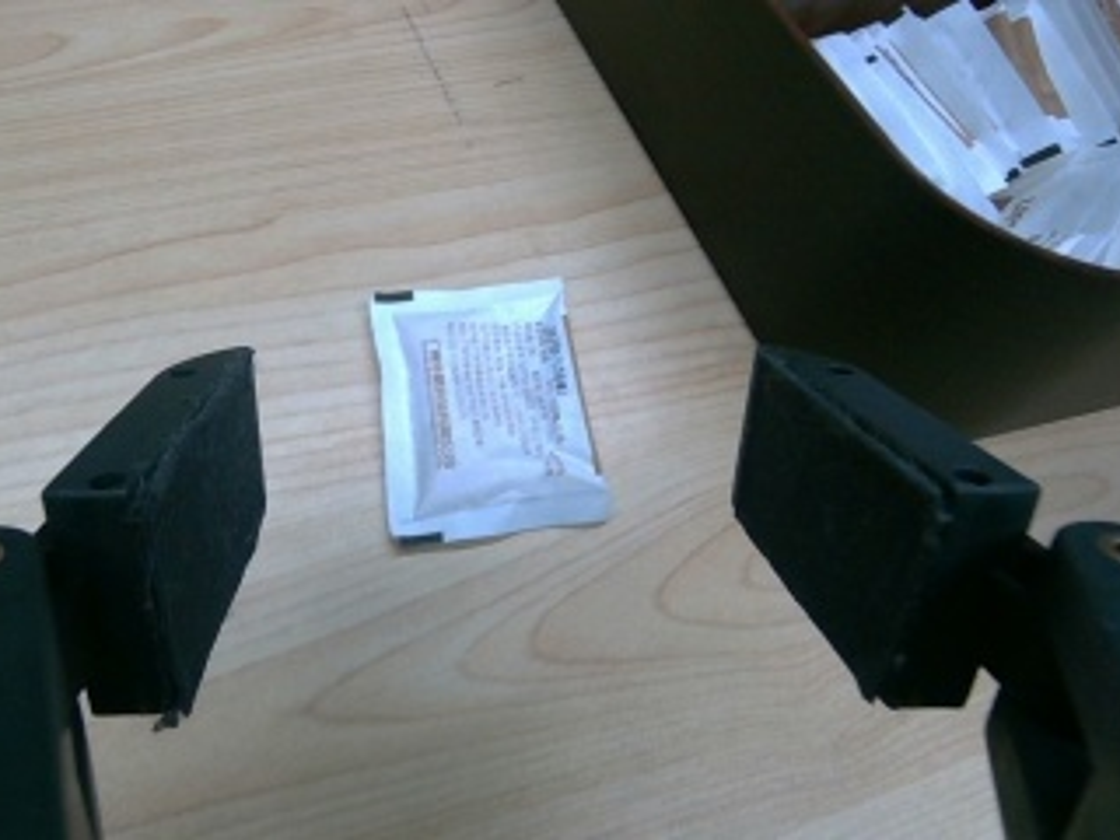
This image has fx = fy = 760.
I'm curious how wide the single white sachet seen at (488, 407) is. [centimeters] 4.8
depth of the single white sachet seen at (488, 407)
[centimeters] 18.2
